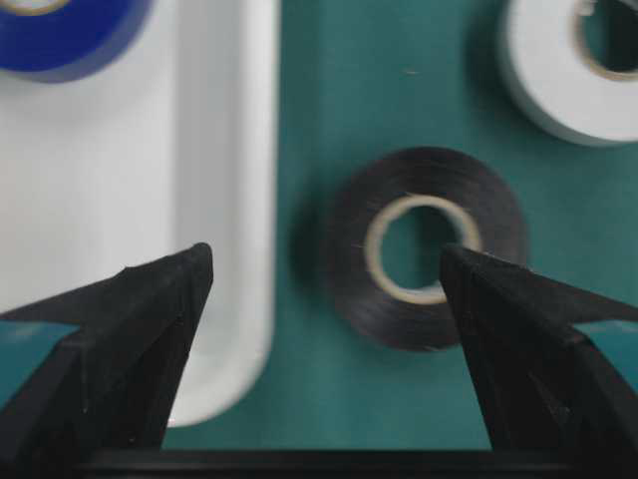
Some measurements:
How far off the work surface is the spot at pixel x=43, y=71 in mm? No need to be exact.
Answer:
approx. 21 millimeters
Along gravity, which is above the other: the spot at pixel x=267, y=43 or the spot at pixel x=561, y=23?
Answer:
the spot at pixel x=267, y=43
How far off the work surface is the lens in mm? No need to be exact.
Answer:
approx. 232 millimeters
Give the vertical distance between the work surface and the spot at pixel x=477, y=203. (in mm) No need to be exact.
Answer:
approx. 18 millimeters
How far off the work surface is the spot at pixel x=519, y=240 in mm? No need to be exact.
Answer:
approx. 18 millimeters
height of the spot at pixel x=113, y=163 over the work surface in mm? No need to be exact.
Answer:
approx. 0 millimeters
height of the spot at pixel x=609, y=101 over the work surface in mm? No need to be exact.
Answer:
approx. 19 millimeters
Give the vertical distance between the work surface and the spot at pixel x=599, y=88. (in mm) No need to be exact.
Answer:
approx. 19 millimeters
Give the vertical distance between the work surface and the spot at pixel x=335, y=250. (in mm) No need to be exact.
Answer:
approx. 17 millimeters
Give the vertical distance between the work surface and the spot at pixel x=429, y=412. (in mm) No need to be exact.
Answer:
approx. 0 millimeters
